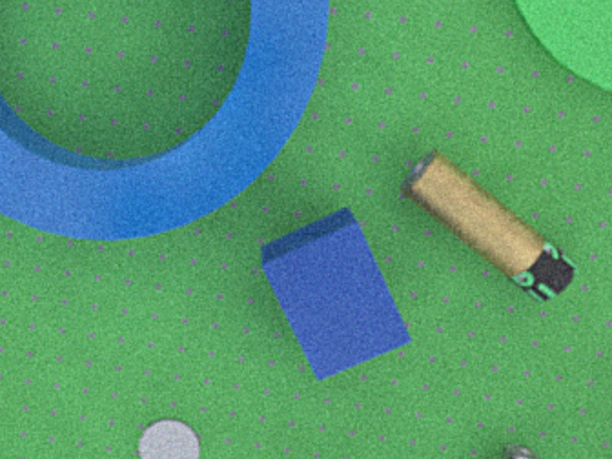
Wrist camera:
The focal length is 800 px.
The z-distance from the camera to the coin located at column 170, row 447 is 24.2 cm.
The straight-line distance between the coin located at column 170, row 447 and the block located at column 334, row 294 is 7.6 cm.
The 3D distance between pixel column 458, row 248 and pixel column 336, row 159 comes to 4.3 cm.
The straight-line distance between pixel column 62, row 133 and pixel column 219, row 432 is 10.2 cm.
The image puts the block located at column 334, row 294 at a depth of 21.4 cm.
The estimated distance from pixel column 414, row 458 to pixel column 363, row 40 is 12.4 cm.
